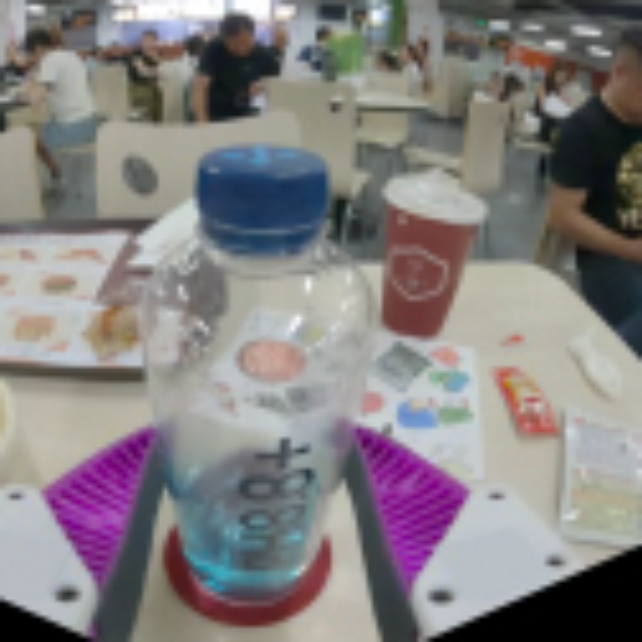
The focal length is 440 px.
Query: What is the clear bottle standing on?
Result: The clear bottle is standing on a round, dark red base.
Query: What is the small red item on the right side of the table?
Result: A small red packet
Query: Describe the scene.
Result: A gripper with purple ribbed fingers is around a bottle on a pale table in a busy dining area. A lidded drink cup, printed papers, small packets and a tray are also on the table. People are sitting among pale chairs in the background.
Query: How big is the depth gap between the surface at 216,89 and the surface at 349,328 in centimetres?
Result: ~207.6 centimetres
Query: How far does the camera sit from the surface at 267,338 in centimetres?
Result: ~8.7 centimetres
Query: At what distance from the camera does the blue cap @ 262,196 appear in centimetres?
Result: ~8.0 centimetres
